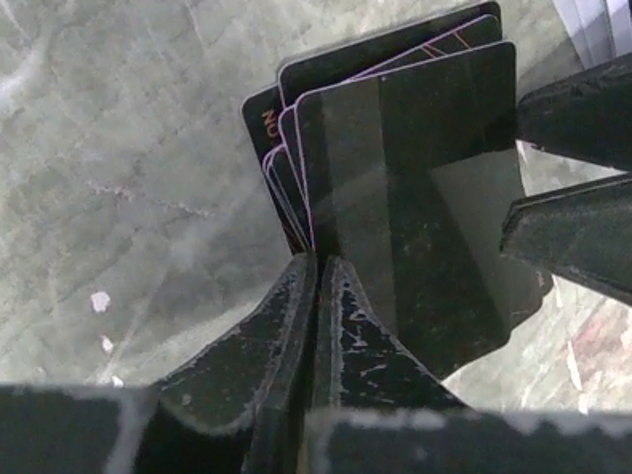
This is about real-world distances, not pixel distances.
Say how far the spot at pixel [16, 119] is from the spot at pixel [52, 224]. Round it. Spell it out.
Two centimetres.
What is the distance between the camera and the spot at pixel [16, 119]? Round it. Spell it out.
Twelve centimetres.
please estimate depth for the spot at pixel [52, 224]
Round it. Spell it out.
Thirteen centimetres.
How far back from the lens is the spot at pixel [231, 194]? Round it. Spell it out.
Fourteen centimetres.
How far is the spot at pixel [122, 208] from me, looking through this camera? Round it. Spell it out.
Thirteen centimetres.
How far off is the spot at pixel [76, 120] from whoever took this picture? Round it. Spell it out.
Twelve centimetres.
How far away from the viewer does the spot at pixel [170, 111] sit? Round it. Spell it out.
Thirteen centimetres.
